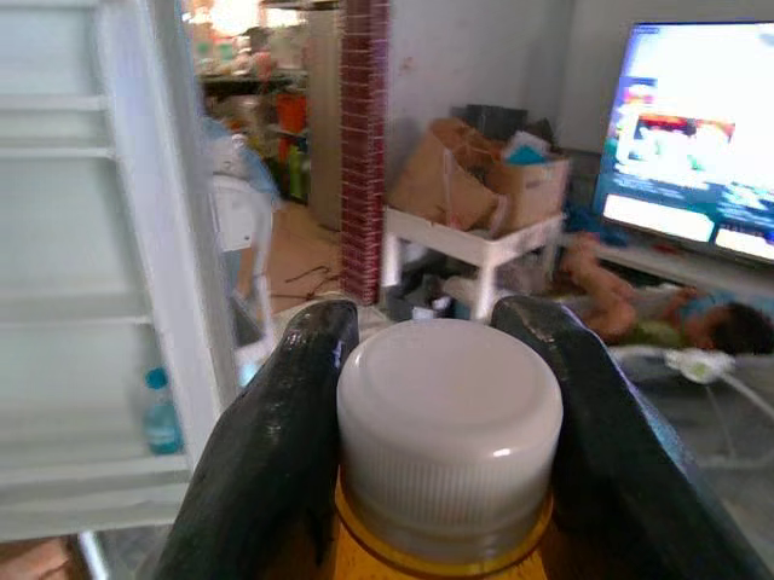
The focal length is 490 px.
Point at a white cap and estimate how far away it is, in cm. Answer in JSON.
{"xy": [450, 405], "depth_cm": 6.2}
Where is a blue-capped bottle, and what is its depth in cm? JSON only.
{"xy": [160, 422], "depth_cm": 67.7}
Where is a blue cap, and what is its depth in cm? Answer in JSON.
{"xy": [157, 381], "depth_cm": 66.7}
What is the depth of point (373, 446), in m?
0.06
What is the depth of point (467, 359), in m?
0.07
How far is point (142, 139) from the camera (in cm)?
50.0
